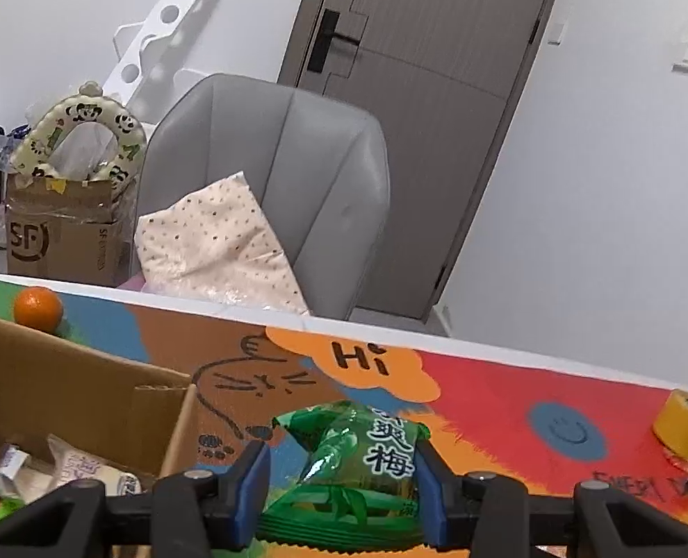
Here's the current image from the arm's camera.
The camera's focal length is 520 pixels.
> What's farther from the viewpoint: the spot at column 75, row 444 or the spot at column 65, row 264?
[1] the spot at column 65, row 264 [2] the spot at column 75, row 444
1
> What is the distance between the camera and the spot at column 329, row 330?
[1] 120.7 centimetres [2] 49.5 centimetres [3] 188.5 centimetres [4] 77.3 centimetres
2
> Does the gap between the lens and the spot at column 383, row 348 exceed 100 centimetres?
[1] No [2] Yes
1
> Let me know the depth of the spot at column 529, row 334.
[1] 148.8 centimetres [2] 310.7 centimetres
1
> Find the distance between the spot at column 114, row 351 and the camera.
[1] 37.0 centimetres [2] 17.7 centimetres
1
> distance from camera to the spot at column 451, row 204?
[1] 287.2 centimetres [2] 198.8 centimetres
2
